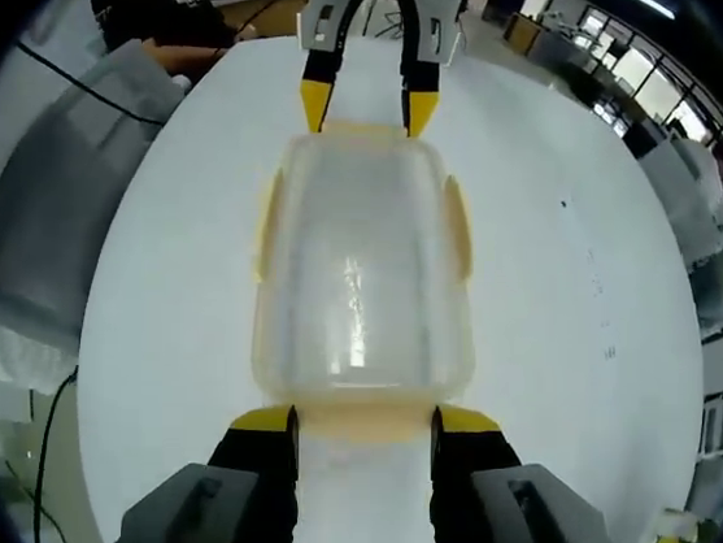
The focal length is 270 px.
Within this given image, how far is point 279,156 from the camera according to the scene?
275mm

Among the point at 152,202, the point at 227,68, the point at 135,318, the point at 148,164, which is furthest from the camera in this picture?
the point at 227,68

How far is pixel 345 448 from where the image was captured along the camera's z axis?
0.559 feet

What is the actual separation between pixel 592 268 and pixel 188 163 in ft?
1.708

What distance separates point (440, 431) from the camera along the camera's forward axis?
79 millimetres

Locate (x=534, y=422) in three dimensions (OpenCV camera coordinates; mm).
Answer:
(158, 135, 186)

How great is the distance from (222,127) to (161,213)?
143 millimetres

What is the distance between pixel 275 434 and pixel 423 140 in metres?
0.326

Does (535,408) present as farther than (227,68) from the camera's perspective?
No

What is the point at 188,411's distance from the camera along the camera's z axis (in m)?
0.165

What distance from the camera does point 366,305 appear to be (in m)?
0.193

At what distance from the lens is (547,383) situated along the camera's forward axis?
0.201 meters

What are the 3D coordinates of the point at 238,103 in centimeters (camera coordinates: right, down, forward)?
(-17.8, -24.8, 31.8)

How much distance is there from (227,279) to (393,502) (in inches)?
8.89

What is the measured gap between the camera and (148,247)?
0.217m

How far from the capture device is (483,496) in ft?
0.142

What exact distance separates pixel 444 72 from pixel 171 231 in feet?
1.755

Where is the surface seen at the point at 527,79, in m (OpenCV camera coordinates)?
(0.454, -0.536, 0.515)

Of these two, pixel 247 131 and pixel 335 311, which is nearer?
pixel 335 311

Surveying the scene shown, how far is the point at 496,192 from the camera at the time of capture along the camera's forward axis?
0.940ft

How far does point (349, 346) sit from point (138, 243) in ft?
0.801

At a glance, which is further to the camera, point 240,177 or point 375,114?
point 375,114

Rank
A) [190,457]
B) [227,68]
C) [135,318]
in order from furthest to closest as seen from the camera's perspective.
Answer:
[227,68], [135,318], [190,457]
